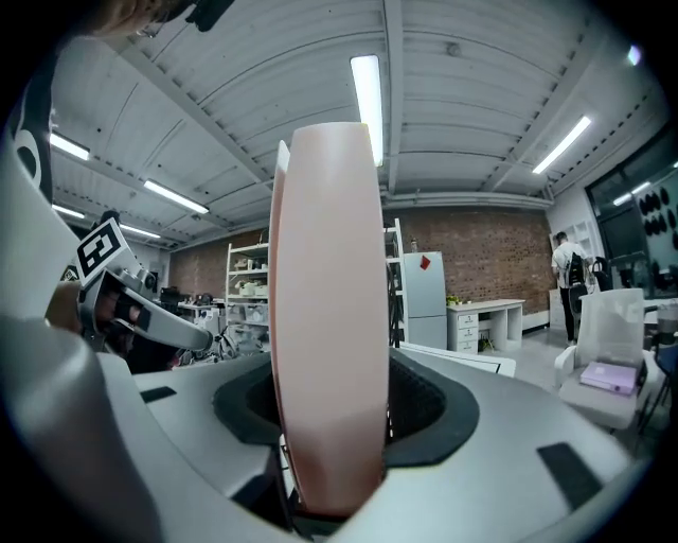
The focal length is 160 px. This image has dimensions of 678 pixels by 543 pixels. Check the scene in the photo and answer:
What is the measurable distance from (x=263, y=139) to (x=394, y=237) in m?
2.365

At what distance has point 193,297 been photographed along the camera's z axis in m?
3.801

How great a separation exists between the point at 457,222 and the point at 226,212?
16.165 ft

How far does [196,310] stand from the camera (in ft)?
9.455

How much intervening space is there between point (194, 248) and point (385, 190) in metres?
5.708

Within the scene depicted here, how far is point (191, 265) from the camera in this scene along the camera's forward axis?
399.9 centimetres

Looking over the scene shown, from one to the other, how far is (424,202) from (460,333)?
7.236ft

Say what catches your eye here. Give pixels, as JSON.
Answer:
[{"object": "folder", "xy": [328, 319]}]

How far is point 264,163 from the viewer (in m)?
2.045

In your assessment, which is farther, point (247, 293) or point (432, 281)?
point (247, 293)

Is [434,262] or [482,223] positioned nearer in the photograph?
[434,262]

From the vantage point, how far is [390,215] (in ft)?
9.429

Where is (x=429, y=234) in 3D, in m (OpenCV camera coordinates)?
(1.610, -0.634, 2.668)

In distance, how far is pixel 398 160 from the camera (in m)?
2.105

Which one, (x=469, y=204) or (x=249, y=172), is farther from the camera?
(x=469, y=204)

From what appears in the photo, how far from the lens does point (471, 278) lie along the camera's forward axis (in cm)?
239.2

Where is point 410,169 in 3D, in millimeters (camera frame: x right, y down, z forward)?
(1144, -1657, 2268)

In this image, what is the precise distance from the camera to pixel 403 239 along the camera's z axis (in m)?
2.765
